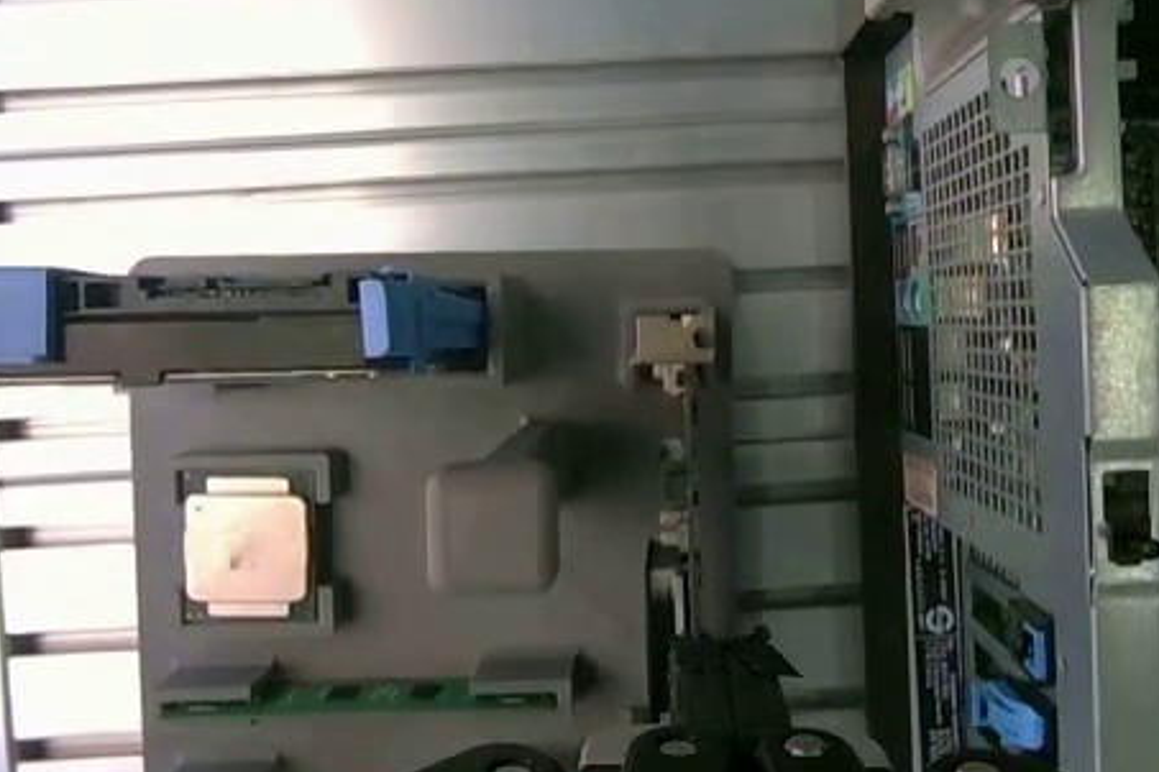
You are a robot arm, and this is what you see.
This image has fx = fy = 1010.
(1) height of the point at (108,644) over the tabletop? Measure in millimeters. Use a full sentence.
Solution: The point at (108,644) is 0 millimetres above the tabletop.
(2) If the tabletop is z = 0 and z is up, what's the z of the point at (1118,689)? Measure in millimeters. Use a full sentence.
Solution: The point at (1118,689) is 155 millimetres above the tabletop.
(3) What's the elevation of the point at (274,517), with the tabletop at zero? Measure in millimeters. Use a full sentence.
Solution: Measured up from the tabletop, the point at (274,517) is at 19 millimetres.
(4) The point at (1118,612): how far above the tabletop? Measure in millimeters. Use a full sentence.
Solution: Measured up from the tabletop, the point at (1118,612) is at 155 millimetres.
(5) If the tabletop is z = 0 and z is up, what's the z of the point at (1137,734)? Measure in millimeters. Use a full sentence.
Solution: The point at (1137,734) is 155 millimetres above the tabletop.
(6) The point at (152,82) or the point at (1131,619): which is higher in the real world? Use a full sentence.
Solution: The one that's higher is the point at (1131,619).
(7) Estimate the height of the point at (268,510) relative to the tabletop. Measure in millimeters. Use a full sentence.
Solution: Measured up from the tabletop, the point at (268,510) is at 19 millimetres.
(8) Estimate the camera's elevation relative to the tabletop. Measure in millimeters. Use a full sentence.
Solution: The lens's height over the tabletop is 366 millimetres.
